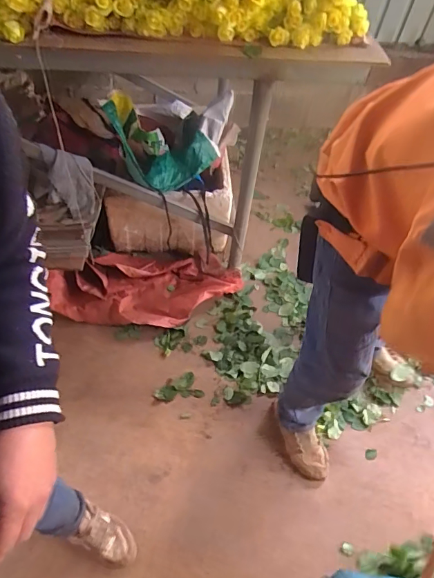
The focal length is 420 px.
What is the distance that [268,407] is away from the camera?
1.333 meters

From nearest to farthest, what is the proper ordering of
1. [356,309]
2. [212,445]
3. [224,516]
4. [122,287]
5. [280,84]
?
[356,309] < [224,516] < [212,445] < [122,287] < [280,84]

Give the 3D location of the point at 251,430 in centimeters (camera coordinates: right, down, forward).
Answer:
(10.7, 43.7, 129.2)

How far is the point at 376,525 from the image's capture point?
3.773 feet

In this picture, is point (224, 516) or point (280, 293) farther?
point (280, 293)

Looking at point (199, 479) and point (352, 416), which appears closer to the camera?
point (199, 479)

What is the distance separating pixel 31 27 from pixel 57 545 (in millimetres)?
1250

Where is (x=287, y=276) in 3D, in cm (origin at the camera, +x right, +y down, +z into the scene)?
(28.5, -4.9, 170.9)

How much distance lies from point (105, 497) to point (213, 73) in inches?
45.28

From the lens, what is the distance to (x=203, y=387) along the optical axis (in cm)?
137.1

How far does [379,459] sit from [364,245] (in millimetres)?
868

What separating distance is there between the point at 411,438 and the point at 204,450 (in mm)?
651

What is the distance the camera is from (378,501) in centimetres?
118.6

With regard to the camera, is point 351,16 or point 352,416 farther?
point 352,416

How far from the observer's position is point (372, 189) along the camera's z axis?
0.541 metres

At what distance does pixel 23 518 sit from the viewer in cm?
34.2

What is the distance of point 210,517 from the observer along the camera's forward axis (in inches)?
44.93

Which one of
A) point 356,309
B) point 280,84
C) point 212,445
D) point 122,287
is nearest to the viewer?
point 356,309

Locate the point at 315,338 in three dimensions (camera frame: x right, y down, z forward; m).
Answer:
(0.205, 0.103, 0.875)

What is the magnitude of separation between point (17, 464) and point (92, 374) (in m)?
1.080

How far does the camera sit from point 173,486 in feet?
3.864

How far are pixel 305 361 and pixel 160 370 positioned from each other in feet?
2.007

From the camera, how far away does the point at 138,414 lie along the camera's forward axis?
51.11 inches
